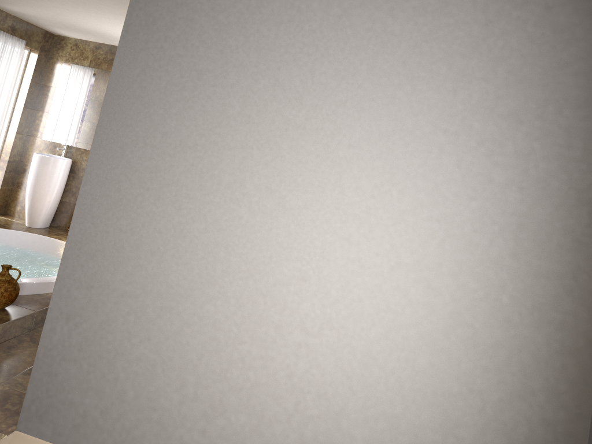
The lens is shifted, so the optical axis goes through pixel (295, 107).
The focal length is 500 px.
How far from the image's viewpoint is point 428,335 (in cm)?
205

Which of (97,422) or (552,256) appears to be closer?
(552,256)

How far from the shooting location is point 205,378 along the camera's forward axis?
2167mm

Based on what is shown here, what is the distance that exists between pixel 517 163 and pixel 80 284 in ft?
6.67

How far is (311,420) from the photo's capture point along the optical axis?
2073 millimetres

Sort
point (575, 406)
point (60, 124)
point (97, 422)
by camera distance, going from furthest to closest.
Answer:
point (60, 124) > point (97, 422) > point (575, 406)

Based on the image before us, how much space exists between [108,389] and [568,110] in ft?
7.69

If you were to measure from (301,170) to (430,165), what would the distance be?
564 millimetres

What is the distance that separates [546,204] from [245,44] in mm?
1480

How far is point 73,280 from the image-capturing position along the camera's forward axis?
7.65 ft

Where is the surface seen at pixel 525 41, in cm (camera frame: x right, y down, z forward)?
(99, -28, 216)

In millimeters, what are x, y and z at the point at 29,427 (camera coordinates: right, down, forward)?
(-1207, 1449, 2260)

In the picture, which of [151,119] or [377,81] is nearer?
[377,81]

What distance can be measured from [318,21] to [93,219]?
55.7 inches

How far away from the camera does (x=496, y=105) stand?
214cm

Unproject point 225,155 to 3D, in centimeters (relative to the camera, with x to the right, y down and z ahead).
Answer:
(-33, 22, 230)

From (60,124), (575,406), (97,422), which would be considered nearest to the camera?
(575,406)

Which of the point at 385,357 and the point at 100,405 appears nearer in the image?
the point at 385,357

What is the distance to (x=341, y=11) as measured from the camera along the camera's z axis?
2.32m

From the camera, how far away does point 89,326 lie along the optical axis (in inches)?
89.9

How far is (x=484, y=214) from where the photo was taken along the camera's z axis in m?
2.09

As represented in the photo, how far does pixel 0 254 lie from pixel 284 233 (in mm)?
3609

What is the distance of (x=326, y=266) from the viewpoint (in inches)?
84.9
